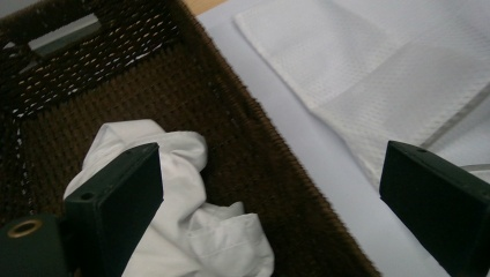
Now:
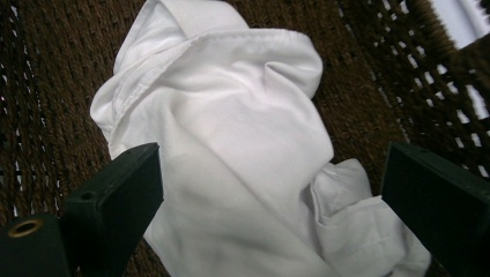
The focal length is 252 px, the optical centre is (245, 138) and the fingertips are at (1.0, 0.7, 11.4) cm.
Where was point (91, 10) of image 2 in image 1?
[71, 133]
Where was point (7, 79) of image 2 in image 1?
[10, 186]
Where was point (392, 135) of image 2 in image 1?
[265, 183]
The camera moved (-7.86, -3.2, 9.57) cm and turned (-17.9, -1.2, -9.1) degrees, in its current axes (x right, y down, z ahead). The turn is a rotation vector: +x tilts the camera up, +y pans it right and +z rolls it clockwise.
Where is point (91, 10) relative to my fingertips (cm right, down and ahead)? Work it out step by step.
In image 1: (71, 133)
Lens distortion: small, but the parallax is too slight for a reliable depth
Depth by eye ≈ 21.2 cm
Right of the camera ≈ -13.1 cm
Down from the camera ≈ -10.9 cm
Offset = (right, down, depth) - fingertips = (-13.1, -10.9, 21.2) - (1.0, 0.7, 11.4) = (-14.1, -11.6, 9.8) cm
Would the fingertips close on that exact spot? no
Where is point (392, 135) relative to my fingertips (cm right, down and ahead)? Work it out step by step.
In image 1: (265, 183)
Lens distortion: small
Without the rotation = (265, 183) rotated by (17.9, 1.2, 9.1) degrees = (269, 107)
Disparity in x = 269 - 392 = -123 px
Pixels from centre = 269 - 245 = 24 px
Depth = (focal length · move right - pixels from centre · move ahead) / disparity = (252 · (-7.86) - 24 · 9.57) / (-123) = (-1980.72 - 229.68) / (-123) = -2210.4 / (-123) = 18.0 cm
Right of the camera = (x - centre x) · depth / focal length = (392 - 245) · 18.0 / 252 = 10.5 cm
Down from the camera = (y - centre y) · depth / focal length = (135 - 138) · 18.0 / 252 = -0.2 cm
Offset = (right, down, depth) - fingertips = (10.5, -0.2, 18.0) - (1.0, 0.7, 11.4) = (9.5, -0.9, 6.6) cm
Would the fingertips close on that exact spot? no
